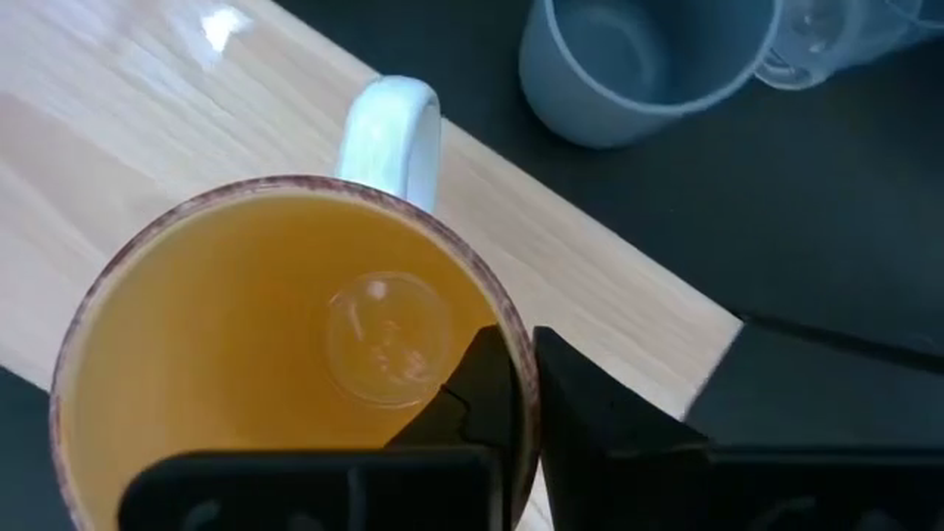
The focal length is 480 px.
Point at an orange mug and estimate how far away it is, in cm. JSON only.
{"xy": [280, 317], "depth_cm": 13.1}
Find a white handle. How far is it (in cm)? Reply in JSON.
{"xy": [388, 160], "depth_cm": 11.2}
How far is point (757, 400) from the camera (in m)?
0.280
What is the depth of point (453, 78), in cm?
26.0
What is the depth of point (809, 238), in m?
0.276
